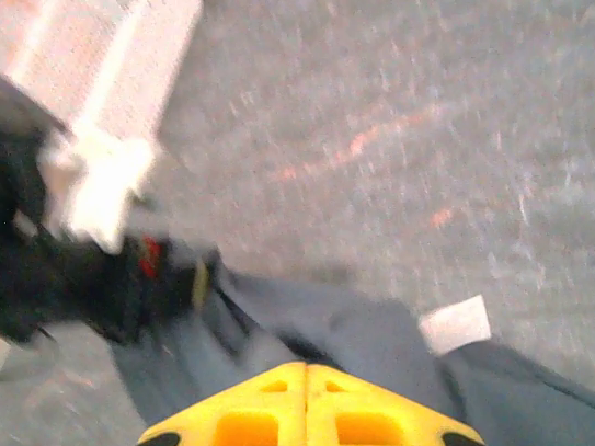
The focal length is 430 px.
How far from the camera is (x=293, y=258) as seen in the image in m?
0.406

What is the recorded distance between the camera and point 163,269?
0.275 m

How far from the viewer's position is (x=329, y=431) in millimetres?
65

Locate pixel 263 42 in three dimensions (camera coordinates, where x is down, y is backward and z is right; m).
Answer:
(-0.224, -0.532, -0.042)

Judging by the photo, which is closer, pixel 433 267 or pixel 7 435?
pixel 433 267

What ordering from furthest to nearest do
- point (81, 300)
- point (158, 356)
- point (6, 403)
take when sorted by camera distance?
point (6, 403) → point (158, 356) → point (81, 300)

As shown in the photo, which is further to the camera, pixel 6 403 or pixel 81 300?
pixel 6 403

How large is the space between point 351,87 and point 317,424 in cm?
41.5

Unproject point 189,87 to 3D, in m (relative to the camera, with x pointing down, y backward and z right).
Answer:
(-0.182, -0.577, -0.145)

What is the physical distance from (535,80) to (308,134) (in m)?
0.212

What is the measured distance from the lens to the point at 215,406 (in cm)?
7.3

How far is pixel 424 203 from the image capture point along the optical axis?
1.179 feet

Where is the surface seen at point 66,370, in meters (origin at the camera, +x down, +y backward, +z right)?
(0.176, -0.511, -0.274)

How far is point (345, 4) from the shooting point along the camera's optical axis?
0.484 meters

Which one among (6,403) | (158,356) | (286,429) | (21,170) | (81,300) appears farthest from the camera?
(6,403)

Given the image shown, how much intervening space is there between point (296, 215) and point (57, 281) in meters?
0.227

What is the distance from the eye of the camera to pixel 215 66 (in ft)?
1.847

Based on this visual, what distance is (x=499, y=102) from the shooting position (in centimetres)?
35.6

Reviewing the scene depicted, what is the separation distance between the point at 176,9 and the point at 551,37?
45.0 centimetres

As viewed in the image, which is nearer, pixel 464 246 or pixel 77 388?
pixel 464 246

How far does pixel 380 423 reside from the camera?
0.072 m

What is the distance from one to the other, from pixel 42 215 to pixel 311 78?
33.0 centimetres

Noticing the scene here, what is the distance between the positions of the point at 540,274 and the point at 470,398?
106 millimetres
